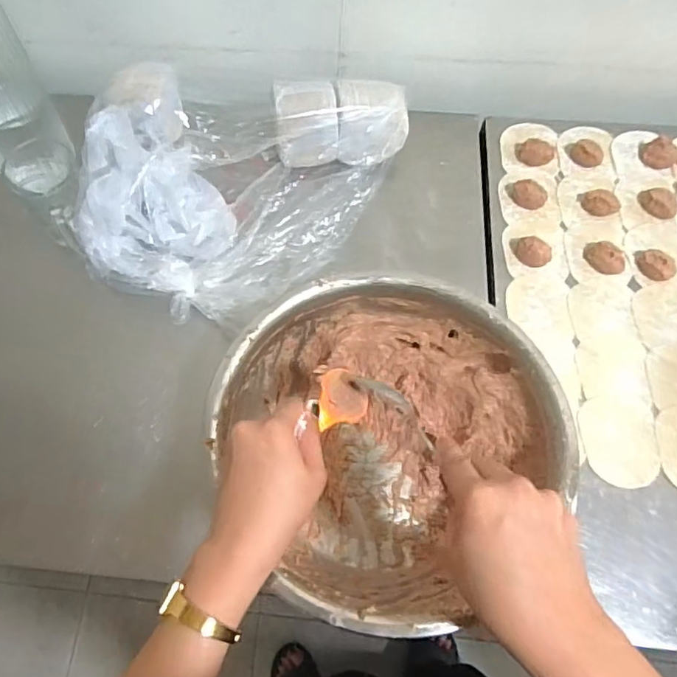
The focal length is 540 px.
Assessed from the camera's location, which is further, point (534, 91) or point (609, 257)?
point (534, 91)

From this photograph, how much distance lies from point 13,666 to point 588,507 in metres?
1.240

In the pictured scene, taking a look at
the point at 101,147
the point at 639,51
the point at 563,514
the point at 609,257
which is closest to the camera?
the point at 563,514

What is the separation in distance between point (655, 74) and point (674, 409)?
472mm

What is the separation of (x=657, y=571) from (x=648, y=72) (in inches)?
24.87

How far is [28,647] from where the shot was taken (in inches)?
44.44

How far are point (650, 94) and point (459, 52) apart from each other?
27.0 cm

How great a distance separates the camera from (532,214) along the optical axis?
2.205 feet

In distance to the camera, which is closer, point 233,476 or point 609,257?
point 233,476

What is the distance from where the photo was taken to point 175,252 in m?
0.570

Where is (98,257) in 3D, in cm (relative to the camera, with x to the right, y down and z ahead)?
(-26.0, -8.8, 56.3)

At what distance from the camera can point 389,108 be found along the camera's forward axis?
0.633 meters

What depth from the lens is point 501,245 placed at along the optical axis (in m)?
0.650

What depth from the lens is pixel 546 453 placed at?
45.2cm

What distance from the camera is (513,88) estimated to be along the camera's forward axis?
778 mm

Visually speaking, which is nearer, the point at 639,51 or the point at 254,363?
the point at 254,363

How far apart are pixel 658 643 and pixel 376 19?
741 millimetres

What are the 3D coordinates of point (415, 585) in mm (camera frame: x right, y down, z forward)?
(65, 212, 468)

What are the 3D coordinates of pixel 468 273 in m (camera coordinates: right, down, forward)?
(0.149, -0.076, 0.644)

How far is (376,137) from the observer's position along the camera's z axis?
0.633 metres

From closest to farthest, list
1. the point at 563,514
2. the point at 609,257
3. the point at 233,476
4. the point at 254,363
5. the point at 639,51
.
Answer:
the point at 563,514 → the point at 233,476 → the point at 254,363 → the point at 609,257 → the point at 639,51

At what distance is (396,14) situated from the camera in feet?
2.315

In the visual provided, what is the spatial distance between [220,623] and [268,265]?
0.380 meters
